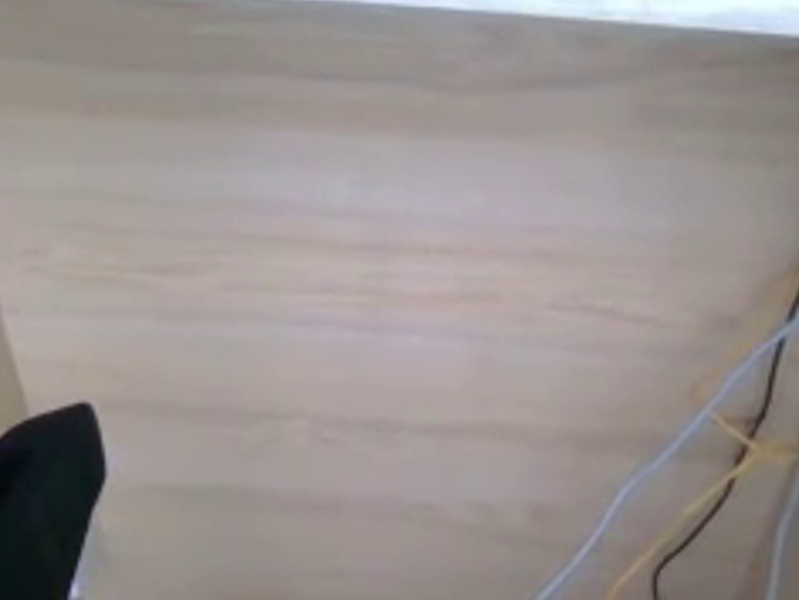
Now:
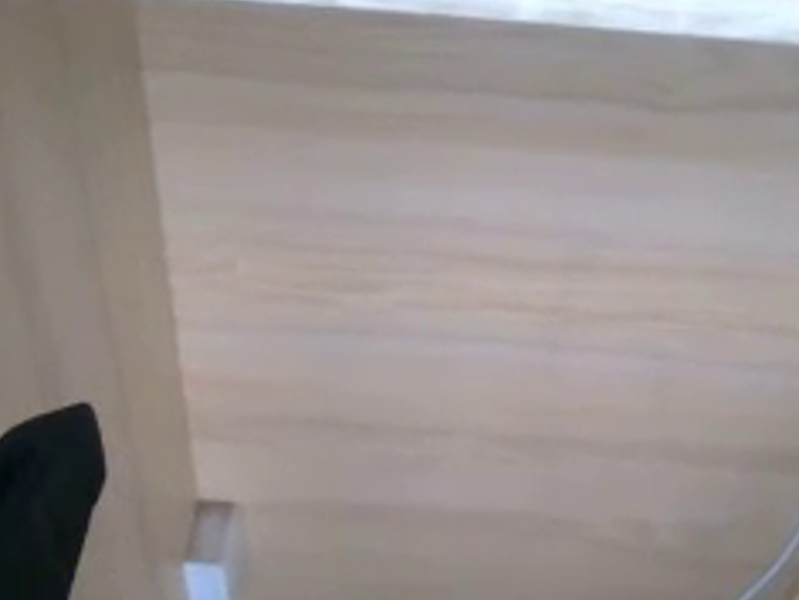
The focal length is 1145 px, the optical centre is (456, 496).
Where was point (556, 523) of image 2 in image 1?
[402, 506]
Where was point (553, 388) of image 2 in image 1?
[378, 369]
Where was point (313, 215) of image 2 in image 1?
[115, 196]
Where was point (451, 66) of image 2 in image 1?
[228, 46]
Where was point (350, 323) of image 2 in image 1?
[168, 305]
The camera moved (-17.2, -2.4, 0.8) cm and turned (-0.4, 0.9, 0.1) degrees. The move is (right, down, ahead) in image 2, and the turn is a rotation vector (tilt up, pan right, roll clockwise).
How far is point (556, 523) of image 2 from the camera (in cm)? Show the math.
Match in image 1: (402, 506)
Lens distortion: small
Without the rotation = (402, 506) rotated by (0.4, -0.9, -0.1) degrees = (384, 498)
Parallax in x = 384 - 556 = -172 px
Pixels from centre = 384 - 456 = -72 px
Depth = (focal length · move right - pixels from centre · move ahead) / parallax = (1145 · (-17.2) - (-72) · 0.8) / (-172) = (-19694 - (-57.6)) / (-172) = -19636.4 / (-172) = 114.2 cm
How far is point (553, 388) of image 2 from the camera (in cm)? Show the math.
Match in image 1: (378, 369)
Lens distortion: small
Without the rotation = (378, 369) rotated by (0.4, -0.9, -0.1) degrees = (360, 361)
Parallax in x = 360 - 553 = -193 px
Pixels from centre = 360 - 456 = -96 px
Depth = (focal length · move right - pixels from centre · move ahead) / parallax = (1145 · (-17.2) - (-96) · 0.8) / (-193) = (-19694 - (-76.8)) / (-193) = -19617.2 / (-193) = 101.6 cm
